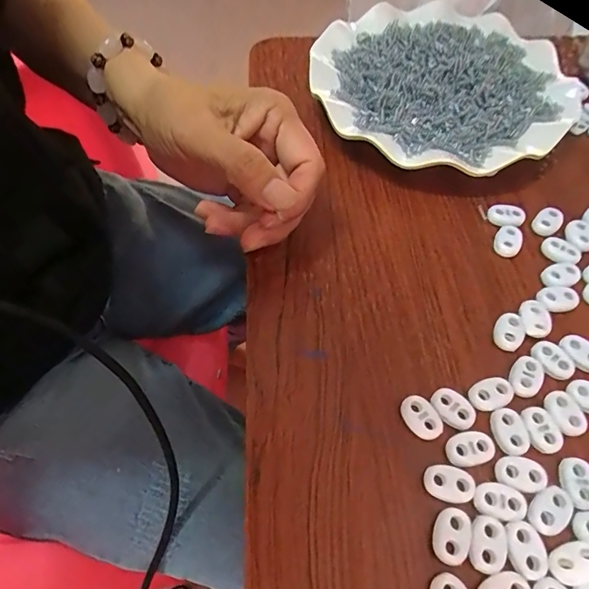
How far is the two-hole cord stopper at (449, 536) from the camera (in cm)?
18.4
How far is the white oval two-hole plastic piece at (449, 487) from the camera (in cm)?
19.6
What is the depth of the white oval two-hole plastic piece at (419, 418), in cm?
21.0
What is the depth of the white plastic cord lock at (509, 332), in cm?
23.2
